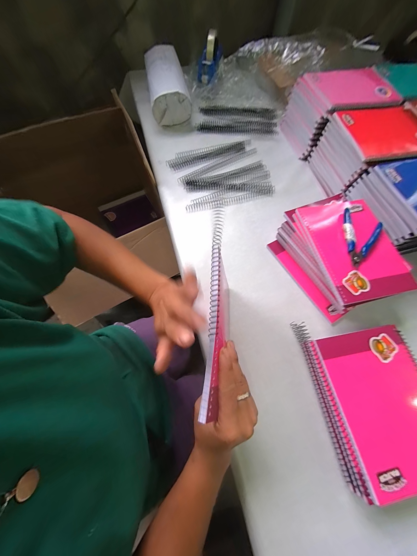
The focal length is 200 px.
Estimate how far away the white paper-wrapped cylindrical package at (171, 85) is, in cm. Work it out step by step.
Edges: (159, 44), (175, 125)
Physical size ≈ 24.3 cm
Size in pixels = √((175 − 159)² + (125 − 44)²) = 83 px
Distance = focal length × physical size ÷ size in pixels = 200 × 24.3 ÷ 83 = 58.6 cm
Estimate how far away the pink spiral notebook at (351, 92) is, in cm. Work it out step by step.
Edges: (301, 78), (400, 99)
Physical size ≈ 24.7 cm
Size in pixels = √((400 − 301)² + (99 − 78)²) = 101 px
Distance = focal length × physical size ÷ size in pixels = 200 × 24.7 ÷ 101 = 48.9 cm
